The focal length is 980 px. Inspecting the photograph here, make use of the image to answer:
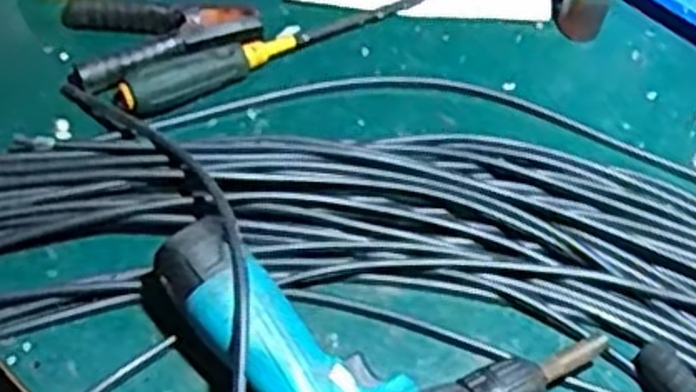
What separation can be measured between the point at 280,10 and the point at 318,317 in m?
0.260

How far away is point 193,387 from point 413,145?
22.7 centimetres

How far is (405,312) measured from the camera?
0.630 meters

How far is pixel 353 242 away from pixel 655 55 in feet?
0.991

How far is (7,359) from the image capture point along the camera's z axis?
588mm

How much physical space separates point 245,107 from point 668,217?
12.06 inches

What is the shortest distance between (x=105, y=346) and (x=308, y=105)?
228 mm

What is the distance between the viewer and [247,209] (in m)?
0.634

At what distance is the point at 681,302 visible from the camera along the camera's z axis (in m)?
0.625

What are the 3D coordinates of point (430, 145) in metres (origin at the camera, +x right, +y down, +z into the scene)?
(0.058, -0.035, 0.687)

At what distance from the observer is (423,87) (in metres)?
0.730

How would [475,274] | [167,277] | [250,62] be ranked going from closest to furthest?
[167,277]
[475,274]
[250,62]

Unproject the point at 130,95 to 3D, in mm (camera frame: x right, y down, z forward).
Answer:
(-150, -69, 687)

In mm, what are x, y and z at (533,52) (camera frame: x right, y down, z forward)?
(145, -112, 767)

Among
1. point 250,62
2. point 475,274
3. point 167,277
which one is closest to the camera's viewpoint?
point 167,277

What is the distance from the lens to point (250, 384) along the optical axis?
540 millimetres

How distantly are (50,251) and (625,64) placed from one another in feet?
1.464

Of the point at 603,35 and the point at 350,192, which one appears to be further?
the point at 603,35

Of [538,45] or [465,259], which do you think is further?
[538,45]

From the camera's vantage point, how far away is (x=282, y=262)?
2.031ft

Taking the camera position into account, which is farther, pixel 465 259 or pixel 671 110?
pixel 671 110

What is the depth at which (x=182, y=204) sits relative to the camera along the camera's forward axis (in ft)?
2.059

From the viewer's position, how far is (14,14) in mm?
727
